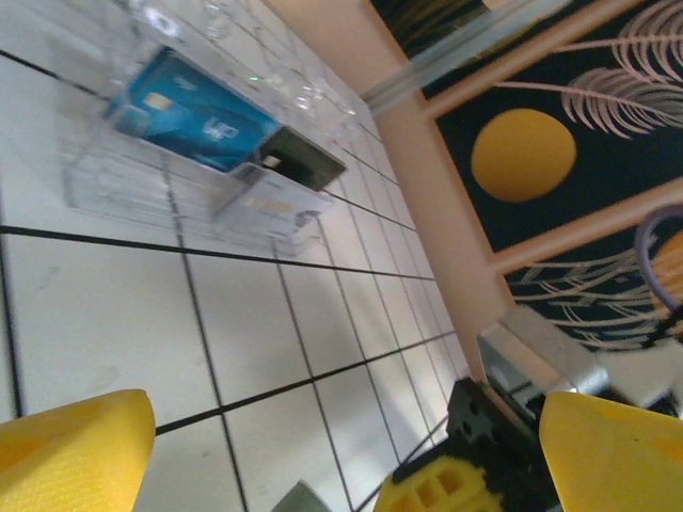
- pixel <263, 188> distance to camera: 29.0 cm.
- depth reading for pixel <338, 19>: 69.1 cm.
- measured depth of pixel <33, 169>: 20.1 cm.
- pixel <656, 448> ↔ pixel <365, 398> distance: 33.4 cm.
- more distant: pixel <656, 448> or pixel <365, 398>: Pixel <365, 398>.
- pixel <263, 188> to pixel <33, 169> straight line: 13.0 cm.
- estimated depth of pixel <144, 296>: 22.7 cm.
